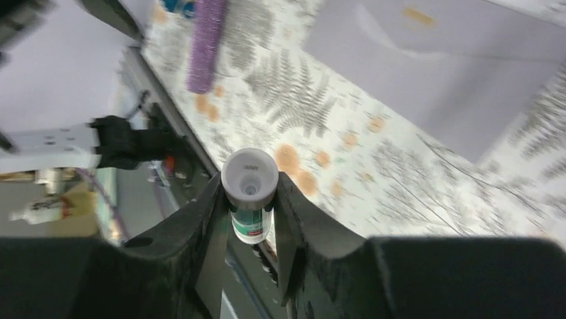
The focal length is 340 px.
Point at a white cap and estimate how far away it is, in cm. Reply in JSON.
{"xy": [250, 172], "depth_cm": 12.9}
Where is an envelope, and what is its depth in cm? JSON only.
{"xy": [453, 57], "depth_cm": 27.7}
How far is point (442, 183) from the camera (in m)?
0.29
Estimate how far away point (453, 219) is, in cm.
28.4
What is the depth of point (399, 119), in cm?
31.5
